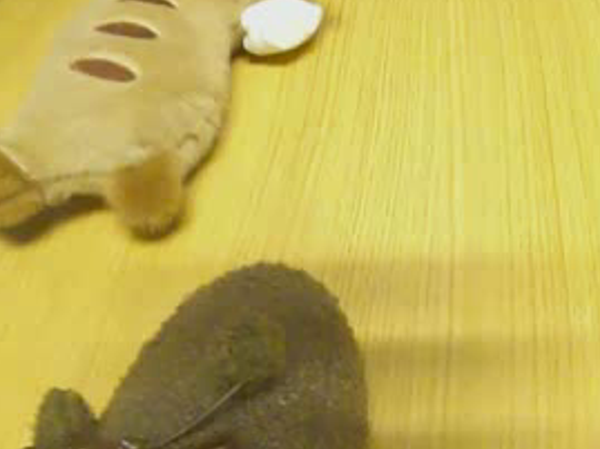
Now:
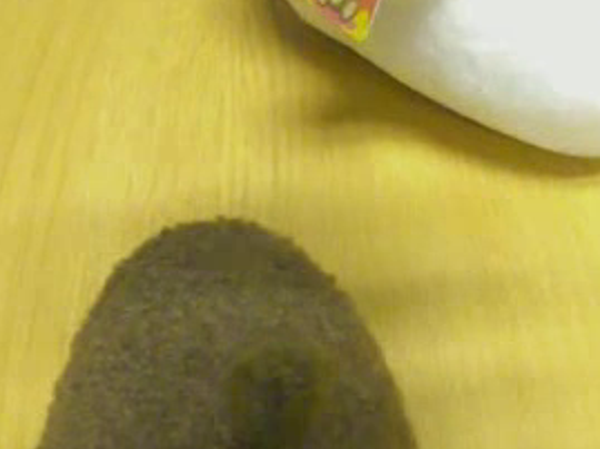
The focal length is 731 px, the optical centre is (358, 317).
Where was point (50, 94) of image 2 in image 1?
[568, 122]
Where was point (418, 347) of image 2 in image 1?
out of view
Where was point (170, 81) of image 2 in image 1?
out of view
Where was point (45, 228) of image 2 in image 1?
out of view
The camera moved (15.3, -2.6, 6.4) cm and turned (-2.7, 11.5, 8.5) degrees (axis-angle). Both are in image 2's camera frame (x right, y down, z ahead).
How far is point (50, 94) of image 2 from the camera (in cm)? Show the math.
Same point in image 1: (568, 122)
Lens distortion: too large to triangulate
Estimated depth ≈ 29.0 cm
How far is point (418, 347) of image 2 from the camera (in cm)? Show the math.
Same point in image 1: out of view, so can't triangulate
Estimated depth ≈ 21.3 cm
